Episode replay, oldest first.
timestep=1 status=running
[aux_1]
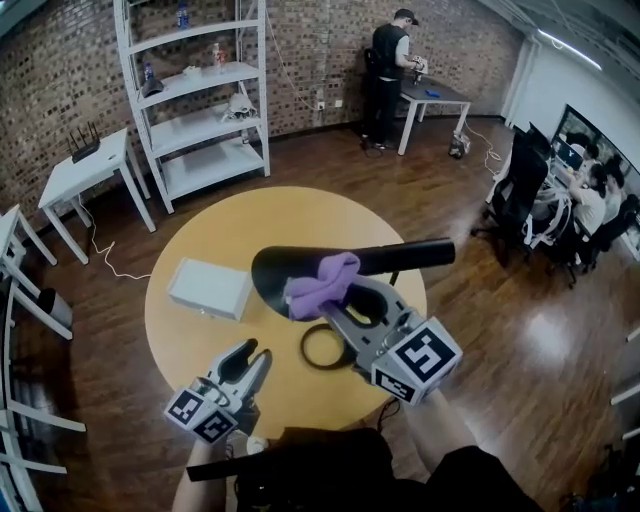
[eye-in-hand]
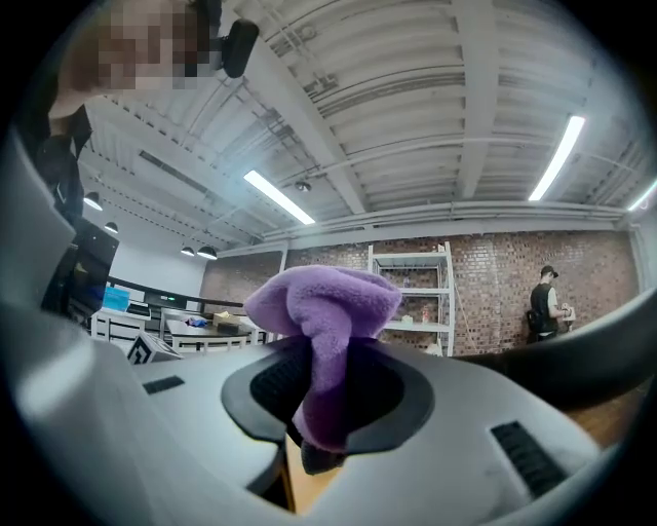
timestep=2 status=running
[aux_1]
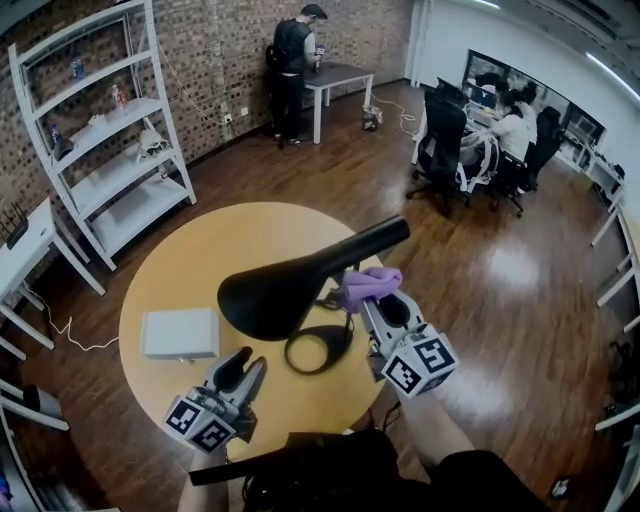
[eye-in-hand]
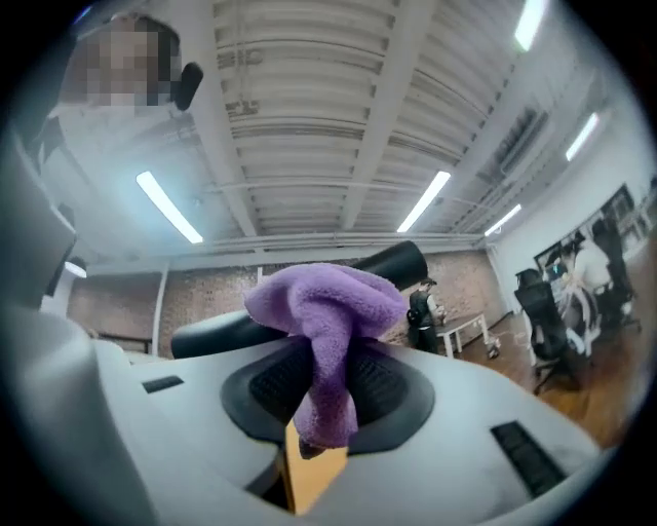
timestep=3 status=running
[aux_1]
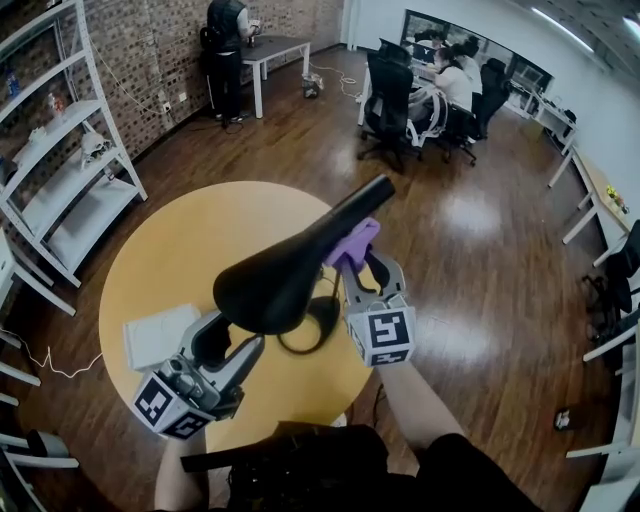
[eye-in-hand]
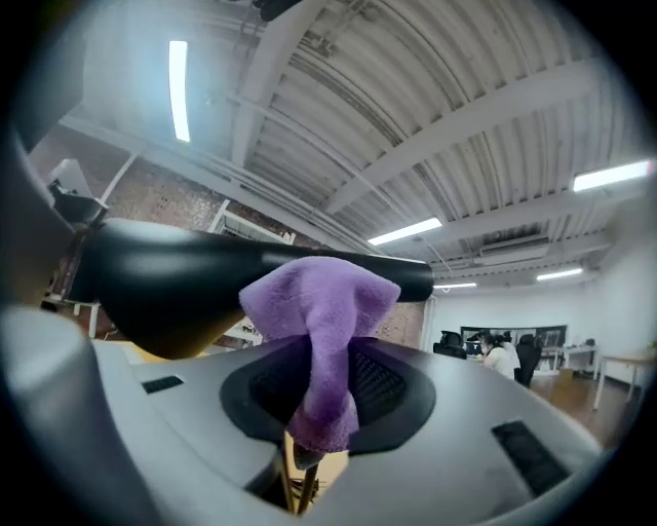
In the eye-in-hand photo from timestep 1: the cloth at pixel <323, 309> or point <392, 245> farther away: Point <392, 245>
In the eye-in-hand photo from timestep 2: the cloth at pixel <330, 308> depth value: 0.09 metres
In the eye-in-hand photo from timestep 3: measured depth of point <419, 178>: 1.75 metres
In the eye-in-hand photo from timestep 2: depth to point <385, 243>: 2.96 metres
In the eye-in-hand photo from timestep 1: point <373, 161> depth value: 1.78 metres
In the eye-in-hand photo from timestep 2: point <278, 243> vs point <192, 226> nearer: Point <192, 226>
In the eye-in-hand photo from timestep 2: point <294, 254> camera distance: 2.80 metres
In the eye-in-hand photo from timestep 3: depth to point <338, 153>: 1.77 metres
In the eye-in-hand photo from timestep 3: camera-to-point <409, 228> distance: 1.85 metres
